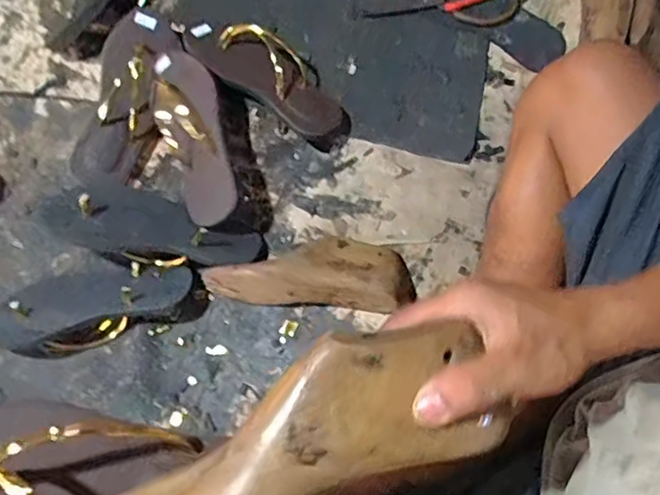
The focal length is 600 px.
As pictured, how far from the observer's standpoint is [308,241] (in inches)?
29.94

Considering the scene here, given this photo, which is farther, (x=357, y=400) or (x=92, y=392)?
(x=92, y=392)

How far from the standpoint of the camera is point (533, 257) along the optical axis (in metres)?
0.555

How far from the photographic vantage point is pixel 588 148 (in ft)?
1.677

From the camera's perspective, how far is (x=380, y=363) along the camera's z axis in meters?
0.327

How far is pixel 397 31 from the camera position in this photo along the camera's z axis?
2.596 feet

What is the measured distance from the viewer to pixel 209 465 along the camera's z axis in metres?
0.335

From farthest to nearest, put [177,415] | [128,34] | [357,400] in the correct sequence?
1. [128,34]
2. [177,415]
3. [357,400]

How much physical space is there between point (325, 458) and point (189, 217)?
0.478 meters

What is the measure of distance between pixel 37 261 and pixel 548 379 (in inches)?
26.98

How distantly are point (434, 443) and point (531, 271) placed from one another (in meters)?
0.281

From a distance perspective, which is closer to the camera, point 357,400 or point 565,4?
point 357,400

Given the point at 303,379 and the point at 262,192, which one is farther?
the point at 262,192

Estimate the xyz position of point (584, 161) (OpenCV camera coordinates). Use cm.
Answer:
(22.9, -7.8, 51.6)

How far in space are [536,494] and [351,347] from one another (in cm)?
26.3

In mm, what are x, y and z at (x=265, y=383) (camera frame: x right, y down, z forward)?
(-74, 162, 724)

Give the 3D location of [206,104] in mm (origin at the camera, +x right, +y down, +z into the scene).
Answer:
(-149, -175, 759)

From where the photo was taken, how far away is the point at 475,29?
77.2 centimetres

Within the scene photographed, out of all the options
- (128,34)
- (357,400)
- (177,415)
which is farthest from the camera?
(128,34)

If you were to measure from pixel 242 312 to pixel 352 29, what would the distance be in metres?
0.399

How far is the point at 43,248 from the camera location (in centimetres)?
80.4

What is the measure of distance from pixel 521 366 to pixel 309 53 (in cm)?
60.5

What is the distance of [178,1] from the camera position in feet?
2.780
